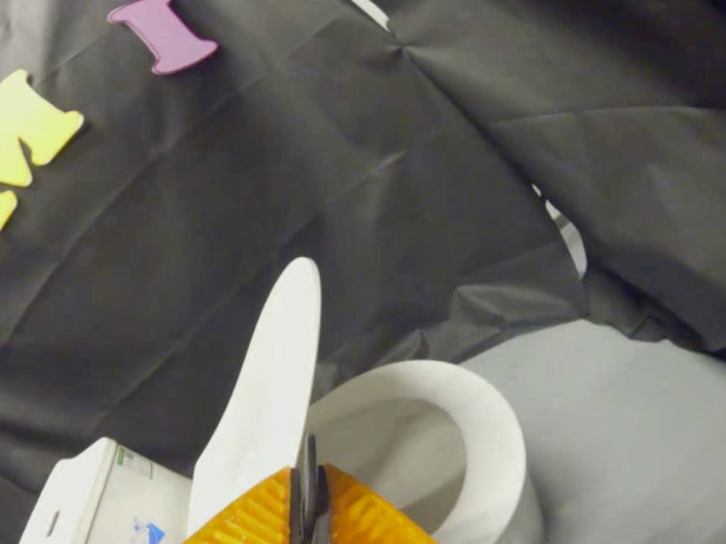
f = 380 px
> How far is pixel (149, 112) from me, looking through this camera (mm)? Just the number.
698
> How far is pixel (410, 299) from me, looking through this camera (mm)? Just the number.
1076
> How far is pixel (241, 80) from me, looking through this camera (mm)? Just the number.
757
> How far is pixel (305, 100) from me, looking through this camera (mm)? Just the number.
806
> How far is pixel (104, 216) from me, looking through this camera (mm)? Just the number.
734
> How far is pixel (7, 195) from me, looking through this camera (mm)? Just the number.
595
